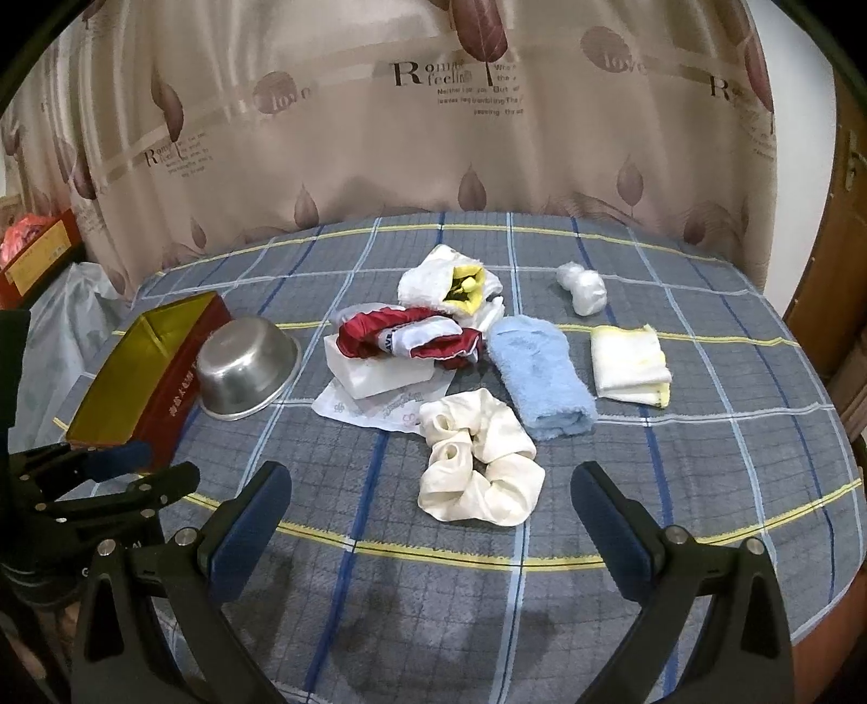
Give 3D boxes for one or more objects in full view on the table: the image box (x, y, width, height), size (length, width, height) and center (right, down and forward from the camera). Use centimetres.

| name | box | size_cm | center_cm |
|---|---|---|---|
| white folded cloth | [418, 388, 127, 138] | [8.7, 7.3, 3.3] | [3.0, 6.8, 20.2] |
| blue folded towel | [487, 315, 111, 125] | [9.9, 6.6, 3.4] | [8.0, 1.8, 24.8] |

